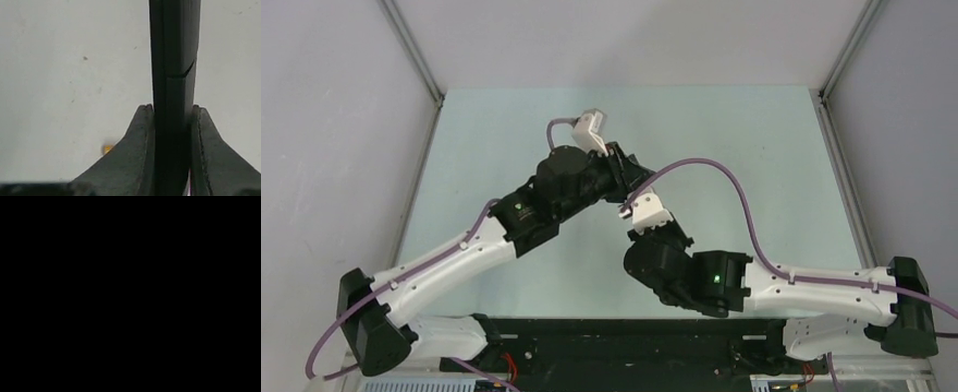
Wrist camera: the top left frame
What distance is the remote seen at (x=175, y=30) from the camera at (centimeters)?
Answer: 10.0
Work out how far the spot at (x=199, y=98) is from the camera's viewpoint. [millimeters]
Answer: 427
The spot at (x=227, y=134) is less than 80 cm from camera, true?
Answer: Yes.
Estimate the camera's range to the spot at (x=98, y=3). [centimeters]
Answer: 43.0
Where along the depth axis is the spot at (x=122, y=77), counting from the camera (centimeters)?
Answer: 41.0
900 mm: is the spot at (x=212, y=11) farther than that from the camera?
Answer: No.
